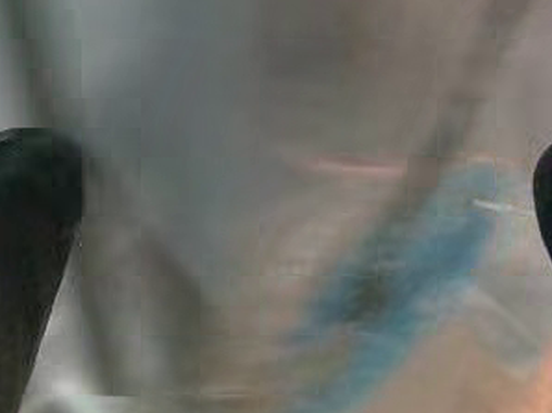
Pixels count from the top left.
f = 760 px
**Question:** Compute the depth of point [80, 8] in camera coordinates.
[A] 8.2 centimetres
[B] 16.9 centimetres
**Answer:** A

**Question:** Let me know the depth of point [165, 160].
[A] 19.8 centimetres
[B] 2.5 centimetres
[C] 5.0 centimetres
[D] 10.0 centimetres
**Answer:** D

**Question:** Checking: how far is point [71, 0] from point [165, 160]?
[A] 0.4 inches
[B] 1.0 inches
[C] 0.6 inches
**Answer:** B

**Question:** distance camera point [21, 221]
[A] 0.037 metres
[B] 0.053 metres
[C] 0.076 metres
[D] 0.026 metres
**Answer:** C

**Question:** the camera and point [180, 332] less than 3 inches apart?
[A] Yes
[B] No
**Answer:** B

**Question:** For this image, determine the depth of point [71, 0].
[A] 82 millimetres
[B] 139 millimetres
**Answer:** A

